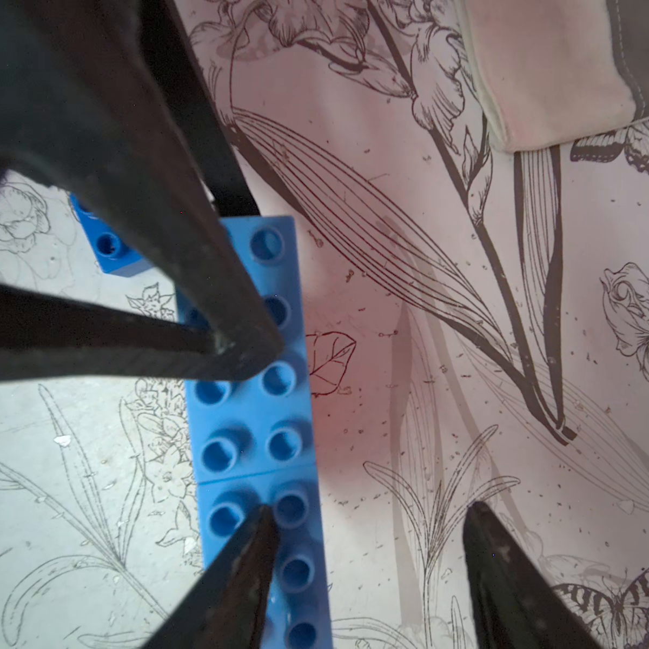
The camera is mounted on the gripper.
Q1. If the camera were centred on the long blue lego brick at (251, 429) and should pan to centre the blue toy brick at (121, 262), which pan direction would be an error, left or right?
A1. right

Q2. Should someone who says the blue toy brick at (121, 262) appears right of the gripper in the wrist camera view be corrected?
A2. yes

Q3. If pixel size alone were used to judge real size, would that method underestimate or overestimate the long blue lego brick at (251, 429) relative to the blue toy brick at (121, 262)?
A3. overestimate

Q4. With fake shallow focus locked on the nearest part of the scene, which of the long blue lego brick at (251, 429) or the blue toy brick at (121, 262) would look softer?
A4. the blue toy brick

